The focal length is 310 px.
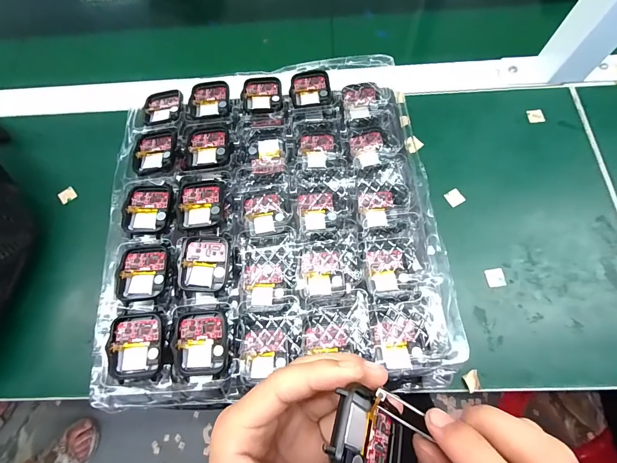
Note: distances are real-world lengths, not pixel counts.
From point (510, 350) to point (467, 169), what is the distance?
0.563 ft

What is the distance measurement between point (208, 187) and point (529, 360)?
30.1cm

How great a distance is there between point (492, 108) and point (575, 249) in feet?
0.54

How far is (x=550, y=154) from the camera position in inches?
12.30

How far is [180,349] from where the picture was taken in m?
0.22

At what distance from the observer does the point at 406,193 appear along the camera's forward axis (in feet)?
0.84

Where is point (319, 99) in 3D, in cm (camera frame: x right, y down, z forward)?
(1.0, -12.6, 29.5)

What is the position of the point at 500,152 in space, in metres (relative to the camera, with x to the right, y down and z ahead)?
(0.198, -0.082, 0.318)

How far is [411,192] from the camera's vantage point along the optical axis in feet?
0.84

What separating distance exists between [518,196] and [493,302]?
4.35 inches

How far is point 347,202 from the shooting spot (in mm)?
261

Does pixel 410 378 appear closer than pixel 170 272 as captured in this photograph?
Yes

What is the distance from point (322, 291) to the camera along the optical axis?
0.24 metres

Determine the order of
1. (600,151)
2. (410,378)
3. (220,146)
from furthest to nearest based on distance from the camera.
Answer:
(600,151) → (220,146) → (410,378)

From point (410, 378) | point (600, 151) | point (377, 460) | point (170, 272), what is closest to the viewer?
point (377, 460)

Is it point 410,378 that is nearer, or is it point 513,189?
point 410,378

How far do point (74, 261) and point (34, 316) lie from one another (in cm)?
5.9

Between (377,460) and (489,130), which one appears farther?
(489,130)

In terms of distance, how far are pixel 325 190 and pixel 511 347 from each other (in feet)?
0.66

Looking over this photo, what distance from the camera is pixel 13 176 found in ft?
1.00

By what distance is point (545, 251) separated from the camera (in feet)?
0.92

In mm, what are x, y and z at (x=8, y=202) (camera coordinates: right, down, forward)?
(-276, -27, 285)

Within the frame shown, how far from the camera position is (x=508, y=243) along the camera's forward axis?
28.6 centimetres
